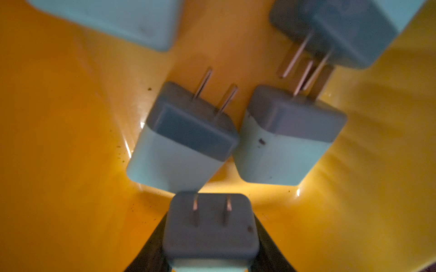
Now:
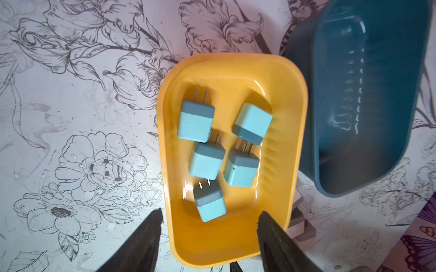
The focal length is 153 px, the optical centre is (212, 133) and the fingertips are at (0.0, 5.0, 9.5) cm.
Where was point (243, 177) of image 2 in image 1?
[285, 166]
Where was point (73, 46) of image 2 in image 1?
out of view
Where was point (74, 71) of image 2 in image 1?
out of view
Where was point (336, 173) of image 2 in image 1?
out of view
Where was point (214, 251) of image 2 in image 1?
out of view
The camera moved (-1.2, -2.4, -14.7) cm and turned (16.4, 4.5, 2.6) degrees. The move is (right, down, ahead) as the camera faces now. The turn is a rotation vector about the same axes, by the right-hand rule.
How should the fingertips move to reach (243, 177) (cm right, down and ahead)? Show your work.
Same point in image 1: (285, 166)
Lens distortion: small
Corrected for the turn = (285, 166) rotated by (-16.4, -4.5, -2.6) degrees = (280, 211)
Parallax in x = 280 − 243 = 37 px
Pixels from centre = 280 − 212 = 68 px
Depth = (focal length × move right − pixels from centre × move ahead) / parallax = (153 × (-1.2) − 68 × (-14.7)) / 37 = (-183.6 − (-999.6)) / 37 = 816 / 37 = 22.1 cm
Right of the camera ≈ 4.5 cm
Down from the camera ≈ 5.9 cm
Offset = (right, down, depth) − fingertips = (4.5, 5.9, 22.1) − (0.0, 5.0, 9.5) = (4.5, 0.9, 12.6) cm
Between the fingers? no
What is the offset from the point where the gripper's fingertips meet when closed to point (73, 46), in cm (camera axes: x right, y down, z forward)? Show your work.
Same point in image 1: out of view, so can't triangulate
Estimated depth ≈ 16.8 cm
Right of the camera ≈ -15.2 cm
Down from the camera ≈ -9.0 cm
Offset = (right, down, depth) − fingertips = (-15.2, -9.0, 16.8) − (0.0, 5.0, 9.5) = (-15.2, -14.0, 7.3) cm
Between the fingers? no
